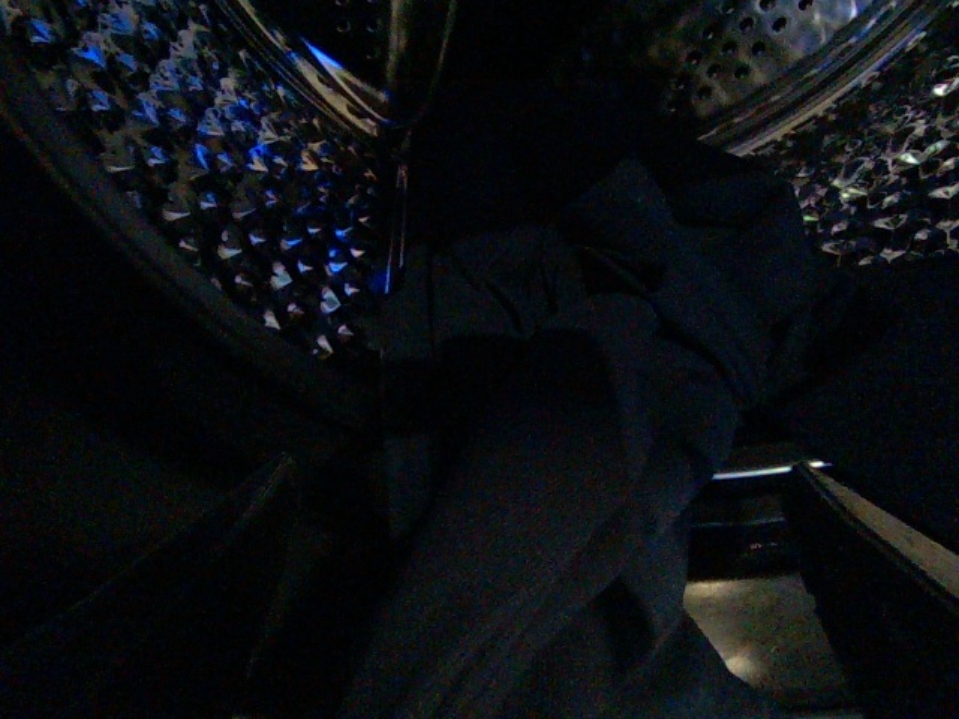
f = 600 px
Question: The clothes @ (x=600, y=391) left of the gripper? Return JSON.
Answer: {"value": false}

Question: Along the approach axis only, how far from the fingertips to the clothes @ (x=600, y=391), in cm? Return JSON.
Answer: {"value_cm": 5.5}

